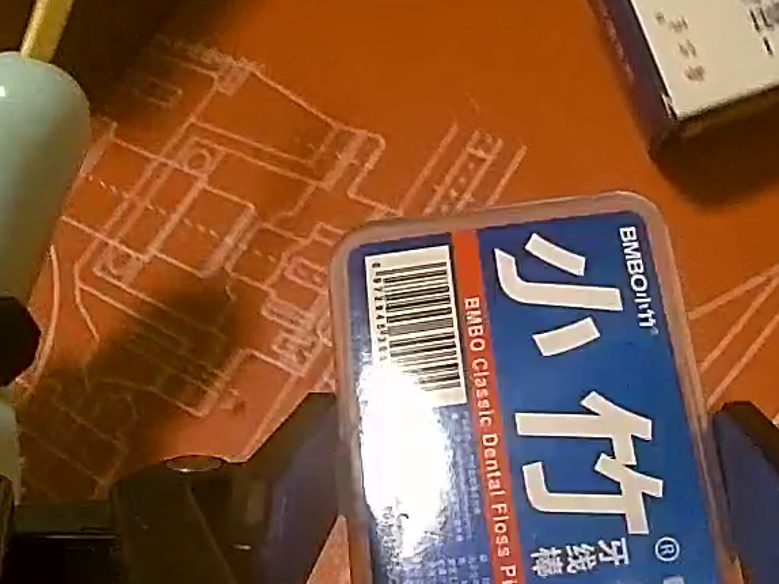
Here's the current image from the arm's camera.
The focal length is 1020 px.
Laying a cloth over one half of the frame, right or left, which half leaves the part of the dental floss pick case seen at (529,455) uncovered?
Left
To get the dental floss pick case seen at (529,455) more centred, should the arm rotate the camera a bit right?
Yes
